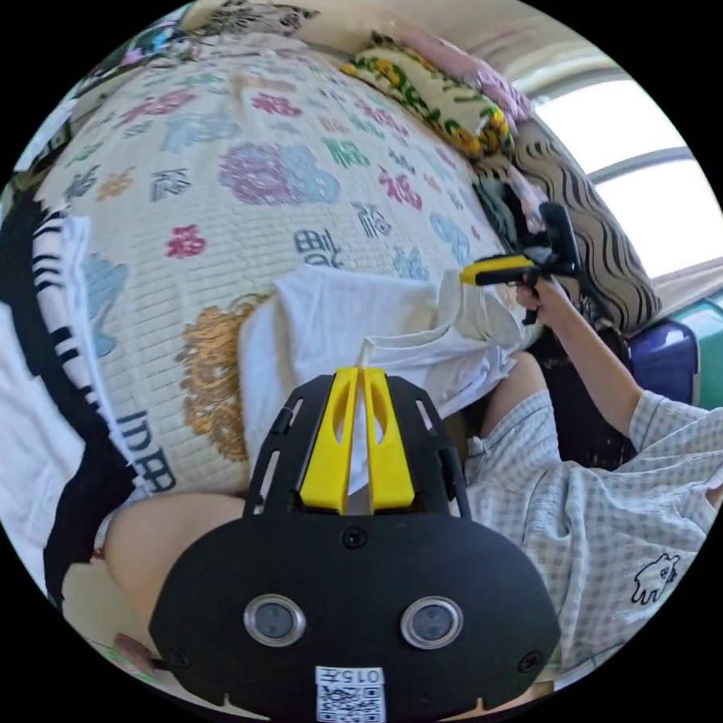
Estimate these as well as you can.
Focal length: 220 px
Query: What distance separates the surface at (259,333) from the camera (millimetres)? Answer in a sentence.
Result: The range from the camera to the surface at (259,333) is 232 millimetres.
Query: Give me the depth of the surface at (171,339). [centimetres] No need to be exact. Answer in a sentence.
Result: From where the picture was taken, the surface at (171,339) is about 19 centimetres away.
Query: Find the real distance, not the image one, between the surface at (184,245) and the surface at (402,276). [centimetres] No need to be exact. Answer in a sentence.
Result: The segment joining the surface at (184,245) and the surface at (402,276) has a length of 34 centimetres.
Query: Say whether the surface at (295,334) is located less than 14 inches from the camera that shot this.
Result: Yes.
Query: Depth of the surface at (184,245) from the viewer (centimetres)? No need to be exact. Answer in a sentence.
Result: The distance from the camera to the surface at (184,245) is 20 centimetres.
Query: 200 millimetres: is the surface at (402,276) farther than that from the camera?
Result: Yes.
